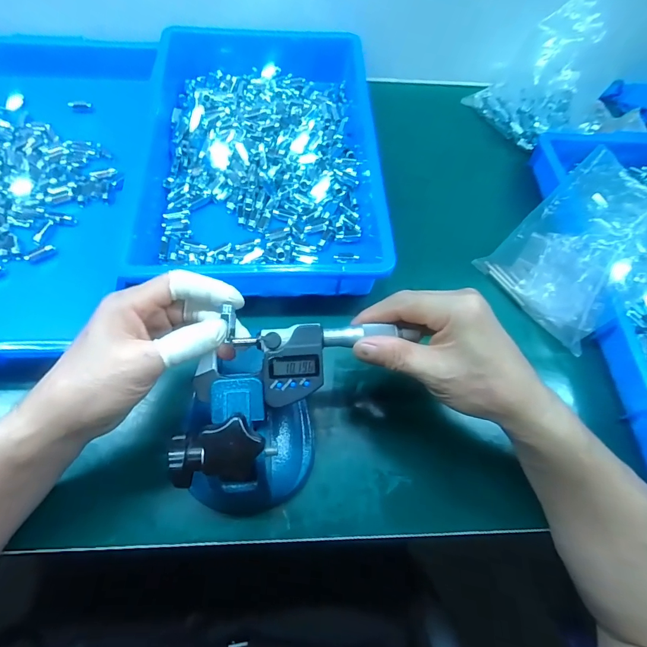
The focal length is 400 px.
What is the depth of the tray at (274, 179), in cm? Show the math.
Edge pixels: (127, 255), (396, 255)
Real span ~ 30.4 cm
Span in the image = 396 - 127 = 269 px
Depth = focal length * real span / span in the image = 400 * 30.4 / 269 = 45.2 cm
